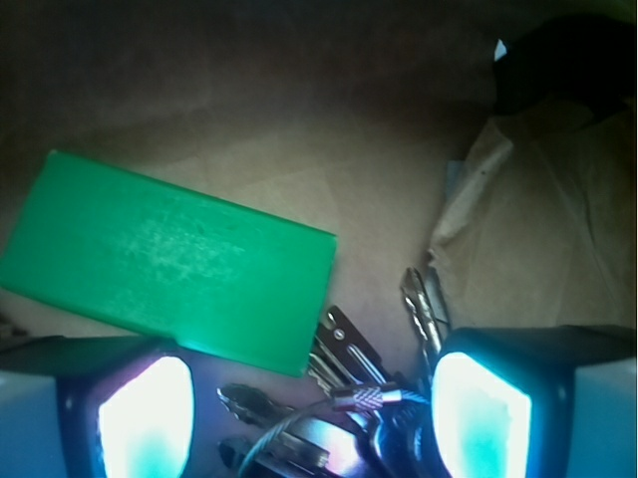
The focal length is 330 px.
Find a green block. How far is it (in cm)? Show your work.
Location: (121, 248)
Edges: (21, 216), (321, 309)
Apparent size = √((321 − 21)² + (309 − 216)²) = 314 px
Actual size ≈ 6.1 cm
Distance from the camera = focal length × actual size ÷ apparent size = 330 × 6.1 ÷ 314 = 6.4 cm
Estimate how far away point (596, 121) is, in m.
0.080
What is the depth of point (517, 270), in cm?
8.6
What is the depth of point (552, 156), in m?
0.092
